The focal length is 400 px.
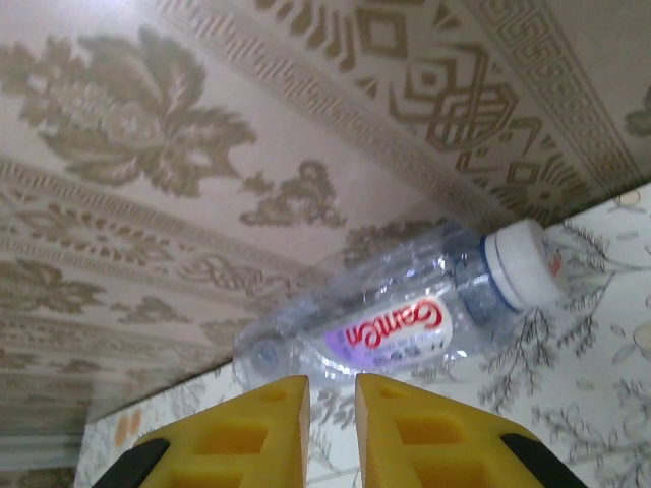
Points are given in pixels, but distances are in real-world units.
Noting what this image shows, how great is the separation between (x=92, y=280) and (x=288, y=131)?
0.14m

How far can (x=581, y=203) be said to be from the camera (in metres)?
0.18

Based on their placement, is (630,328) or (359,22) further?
(630,328)

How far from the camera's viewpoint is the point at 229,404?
0.08 m

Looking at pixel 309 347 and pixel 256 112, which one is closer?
pixel 256 112

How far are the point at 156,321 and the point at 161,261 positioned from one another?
8.3cm

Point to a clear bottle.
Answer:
[407, 320]

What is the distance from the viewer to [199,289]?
8.80 inches

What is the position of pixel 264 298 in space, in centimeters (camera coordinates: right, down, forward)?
(-3.9, 3.3, 24.2)

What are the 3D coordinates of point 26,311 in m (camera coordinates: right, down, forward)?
(-0.176, 0.040, 0.229)

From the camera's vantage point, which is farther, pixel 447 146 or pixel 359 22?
pixel 447 146

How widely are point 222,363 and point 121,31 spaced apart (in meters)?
0.30

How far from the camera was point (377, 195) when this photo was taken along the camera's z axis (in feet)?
0.54

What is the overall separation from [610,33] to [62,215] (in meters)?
0.20

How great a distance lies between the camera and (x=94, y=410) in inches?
19.06

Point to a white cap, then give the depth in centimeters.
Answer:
[521, 266], 14.0 centimeters

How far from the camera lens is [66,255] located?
18.3cm

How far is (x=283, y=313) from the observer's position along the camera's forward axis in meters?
0.23

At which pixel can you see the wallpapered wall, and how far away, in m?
(204, 153), 0.136 m

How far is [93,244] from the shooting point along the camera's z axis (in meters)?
0.18
